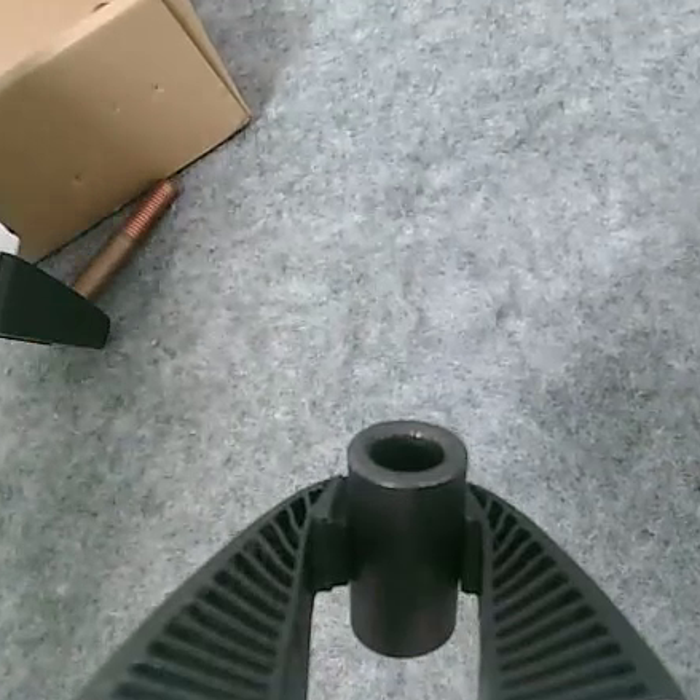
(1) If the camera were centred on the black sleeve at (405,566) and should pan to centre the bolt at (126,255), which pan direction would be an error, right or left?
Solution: right
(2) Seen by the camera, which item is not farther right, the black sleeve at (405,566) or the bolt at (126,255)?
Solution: the bolt
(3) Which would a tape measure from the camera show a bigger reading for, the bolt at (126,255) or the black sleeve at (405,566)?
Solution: the bolt
